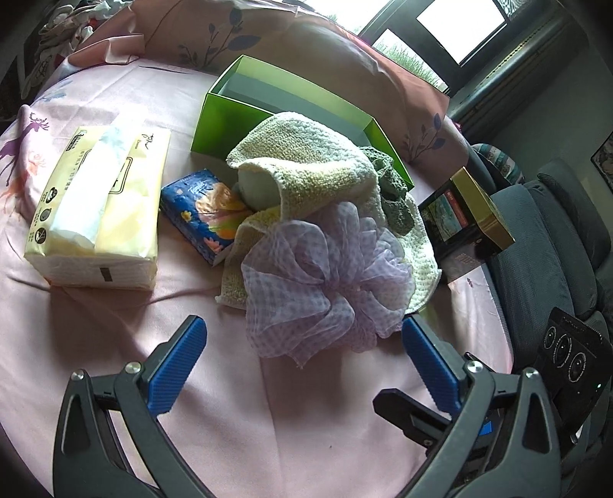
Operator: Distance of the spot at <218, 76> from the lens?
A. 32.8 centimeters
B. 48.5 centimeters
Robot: A
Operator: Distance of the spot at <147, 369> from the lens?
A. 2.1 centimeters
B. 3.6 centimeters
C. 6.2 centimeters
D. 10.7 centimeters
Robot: C
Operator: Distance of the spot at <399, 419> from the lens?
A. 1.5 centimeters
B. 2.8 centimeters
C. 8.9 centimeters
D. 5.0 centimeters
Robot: C
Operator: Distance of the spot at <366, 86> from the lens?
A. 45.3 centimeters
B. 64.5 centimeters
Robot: A
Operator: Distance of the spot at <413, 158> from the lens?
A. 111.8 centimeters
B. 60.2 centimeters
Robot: B
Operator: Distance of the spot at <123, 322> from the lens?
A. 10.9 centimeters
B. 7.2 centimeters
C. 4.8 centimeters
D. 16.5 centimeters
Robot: A
